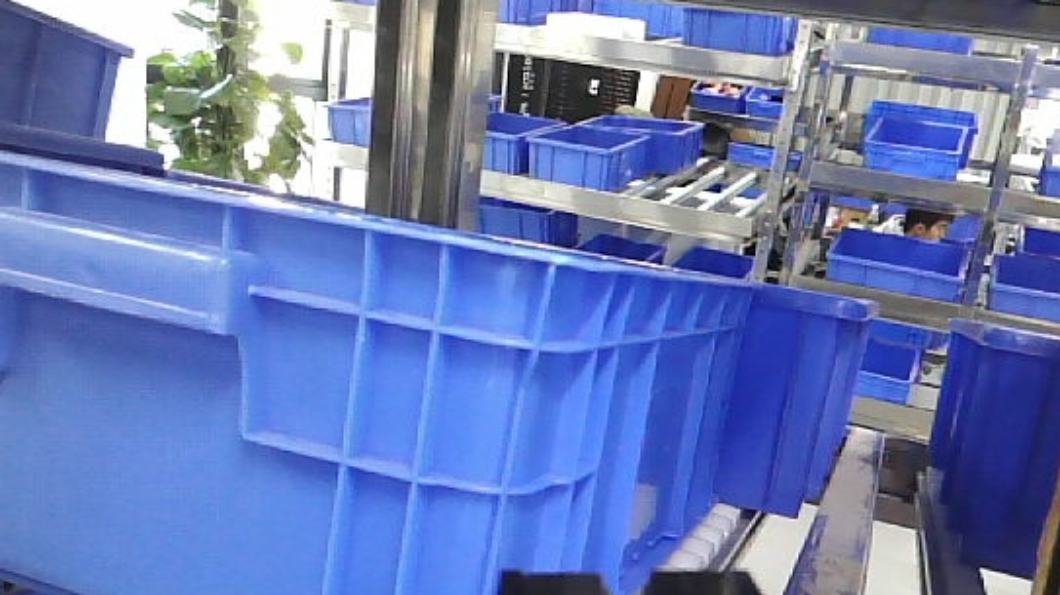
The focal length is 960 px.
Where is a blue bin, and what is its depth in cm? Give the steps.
Pixel: (805, 338)
Opposite edges: (763, 507), (817, 294)
Size in pixels = sqrt((817 - 763)^2 + (507 - 294)^2) = 220 px
Physical size: about 16.4 cm
Depth = focal length * physical size / size in pixels = 960 * 16.4 / 220 = 71.6 cm
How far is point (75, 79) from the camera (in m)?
1.251
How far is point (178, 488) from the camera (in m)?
0.343
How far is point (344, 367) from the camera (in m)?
0.317
